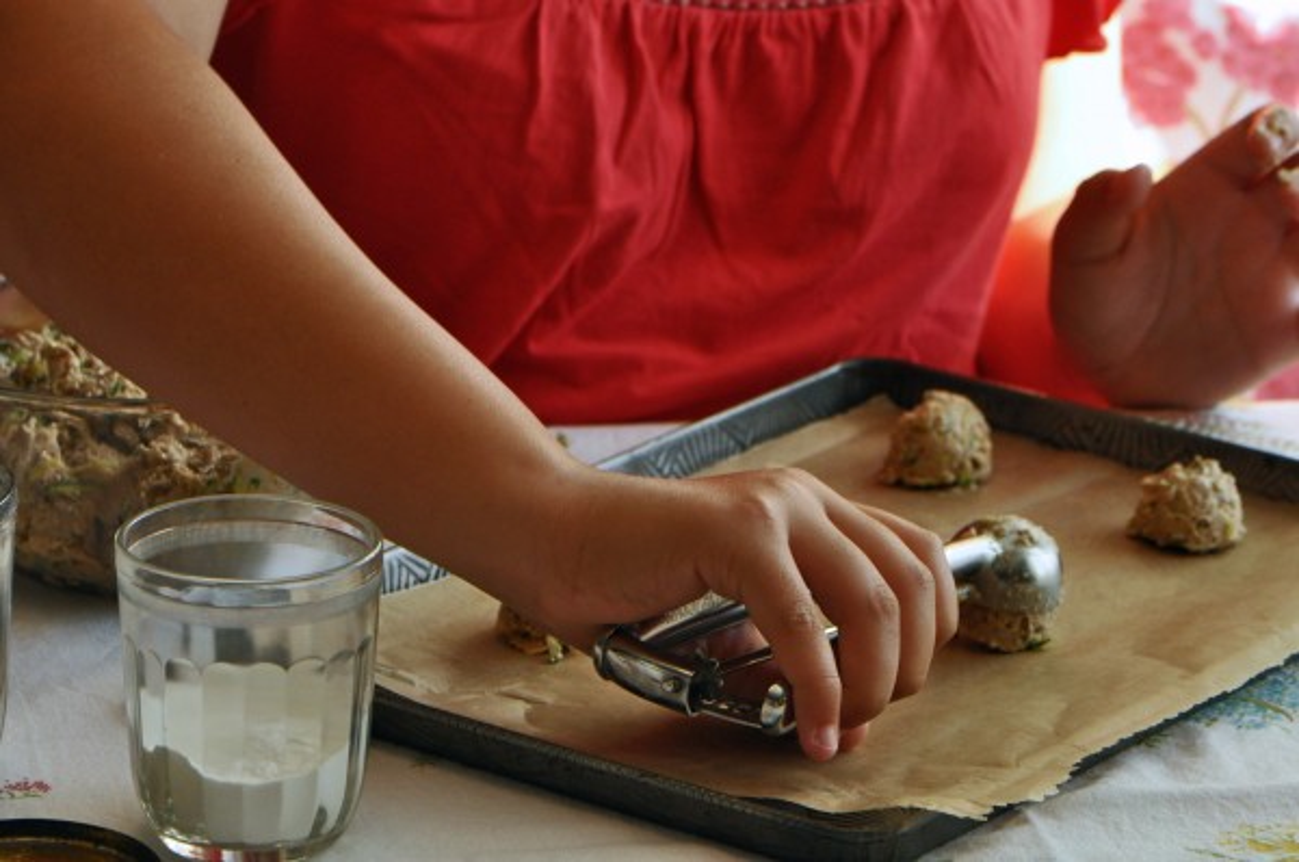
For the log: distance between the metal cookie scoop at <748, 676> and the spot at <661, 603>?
Best guess: 2.0 in.
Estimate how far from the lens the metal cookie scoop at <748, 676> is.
41.6 in, roughly.
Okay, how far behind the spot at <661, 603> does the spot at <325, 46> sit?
Depth difference is 15.2 in.
